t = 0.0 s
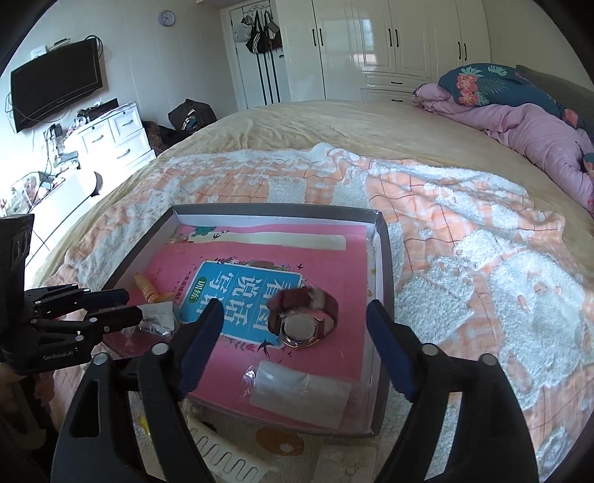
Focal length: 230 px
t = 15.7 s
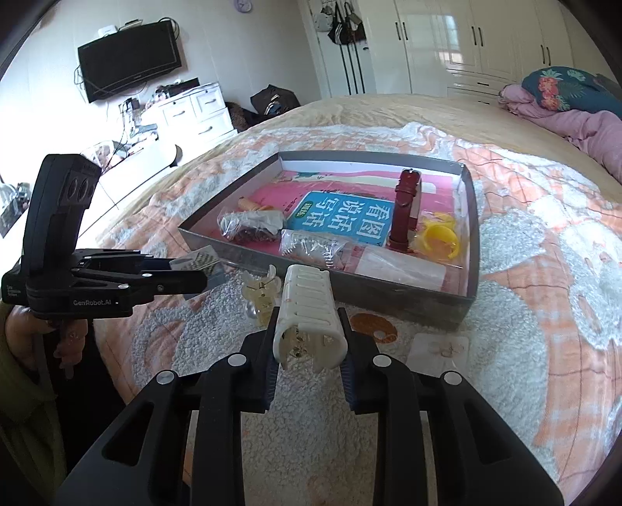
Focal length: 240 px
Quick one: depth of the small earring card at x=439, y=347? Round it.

13 cm

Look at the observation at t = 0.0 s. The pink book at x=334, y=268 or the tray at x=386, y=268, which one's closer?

the tray

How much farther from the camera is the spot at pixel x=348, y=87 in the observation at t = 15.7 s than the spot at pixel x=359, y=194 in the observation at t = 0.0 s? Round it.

240 cm

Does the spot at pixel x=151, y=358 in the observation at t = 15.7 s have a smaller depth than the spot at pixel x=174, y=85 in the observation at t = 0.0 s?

yes

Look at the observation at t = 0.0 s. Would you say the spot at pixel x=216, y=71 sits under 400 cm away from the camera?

yes

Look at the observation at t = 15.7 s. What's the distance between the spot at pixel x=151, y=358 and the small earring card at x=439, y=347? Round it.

24 cm

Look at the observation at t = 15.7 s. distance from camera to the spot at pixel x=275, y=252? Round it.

24 cm

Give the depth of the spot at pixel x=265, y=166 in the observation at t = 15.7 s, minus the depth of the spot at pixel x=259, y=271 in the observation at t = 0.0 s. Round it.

12 cm

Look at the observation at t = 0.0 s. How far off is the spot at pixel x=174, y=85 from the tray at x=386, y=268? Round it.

260 cm

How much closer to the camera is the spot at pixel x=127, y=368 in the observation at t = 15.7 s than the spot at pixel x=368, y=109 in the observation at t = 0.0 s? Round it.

84 cm

